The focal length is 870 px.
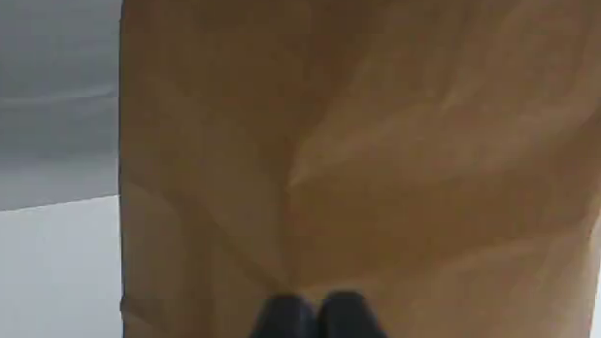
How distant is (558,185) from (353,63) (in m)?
0.136

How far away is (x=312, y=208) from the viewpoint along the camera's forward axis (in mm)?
328

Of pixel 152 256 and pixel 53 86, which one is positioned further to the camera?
pixel 53 86

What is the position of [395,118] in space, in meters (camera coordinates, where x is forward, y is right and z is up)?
(0.327, 0.036, 0.019)

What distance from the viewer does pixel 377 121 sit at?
325mm

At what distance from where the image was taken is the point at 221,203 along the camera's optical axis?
365mm

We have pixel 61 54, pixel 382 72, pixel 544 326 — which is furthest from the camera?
pixel 61 54

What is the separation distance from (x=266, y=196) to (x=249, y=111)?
0.034m

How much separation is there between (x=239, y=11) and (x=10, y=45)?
813 mm

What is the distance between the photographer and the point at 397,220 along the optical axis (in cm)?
34.9

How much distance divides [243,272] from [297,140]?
7.1 centimetres

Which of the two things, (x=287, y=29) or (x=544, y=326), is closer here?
(x=287, y=29)

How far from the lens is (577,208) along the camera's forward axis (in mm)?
408

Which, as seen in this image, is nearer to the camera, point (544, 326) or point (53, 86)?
point (544, 326)

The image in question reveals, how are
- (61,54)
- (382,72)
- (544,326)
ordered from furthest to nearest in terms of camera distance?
(61,54) → (544,326) → (382,72)

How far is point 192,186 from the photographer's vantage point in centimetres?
38.2

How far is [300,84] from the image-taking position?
315 millimetres

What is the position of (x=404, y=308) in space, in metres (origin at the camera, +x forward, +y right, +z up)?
(0.368, 0.044, -0.058)

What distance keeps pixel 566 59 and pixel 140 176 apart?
0.201 m

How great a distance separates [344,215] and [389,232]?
2.5 centimetres

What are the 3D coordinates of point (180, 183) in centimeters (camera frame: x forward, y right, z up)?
(39.1, -5.4, -0.6)

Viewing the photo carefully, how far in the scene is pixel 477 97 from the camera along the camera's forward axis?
0.342 meters

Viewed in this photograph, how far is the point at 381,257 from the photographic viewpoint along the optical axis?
0.351m
